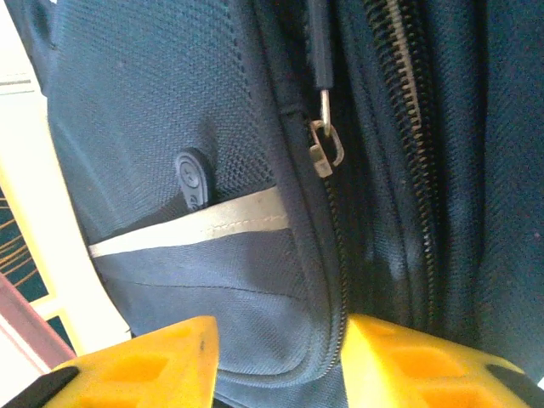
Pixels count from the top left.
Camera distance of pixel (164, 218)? about 128 mm
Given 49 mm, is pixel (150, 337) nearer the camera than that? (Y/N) N
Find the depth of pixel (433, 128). about 65 mm
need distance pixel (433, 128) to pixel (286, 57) about 32 mm
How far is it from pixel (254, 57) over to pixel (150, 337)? about 65 mm
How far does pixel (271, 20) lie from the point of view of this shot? about 64 mm
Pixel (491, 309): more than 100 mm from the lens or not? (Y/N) N
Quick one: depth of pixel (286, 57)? about 66 mm
